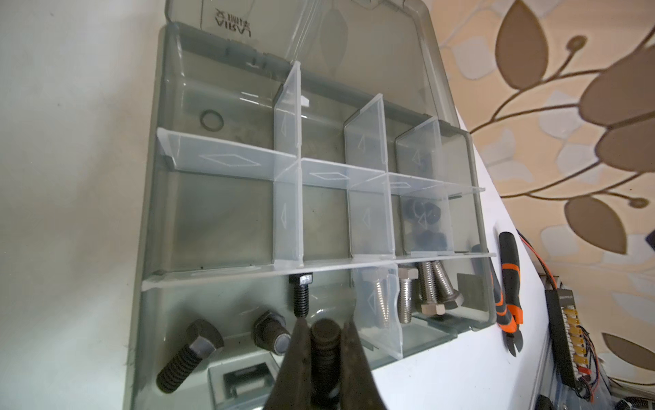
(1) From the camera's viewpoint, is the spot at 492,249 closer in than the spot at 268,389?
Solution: No.
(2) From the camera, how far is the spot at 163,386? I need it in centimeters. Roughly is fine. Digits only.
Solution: 13
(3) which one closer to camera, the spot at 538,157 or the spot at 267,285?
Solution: spot at 267,285
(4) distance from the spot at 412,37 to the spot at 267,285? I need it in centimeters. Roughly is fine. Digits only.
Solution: 36
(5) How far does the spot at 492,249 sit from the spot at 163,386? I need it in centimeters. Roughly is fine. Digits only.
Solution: 41
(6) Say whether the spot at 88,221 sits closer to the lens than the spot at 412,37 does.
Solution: Yes.
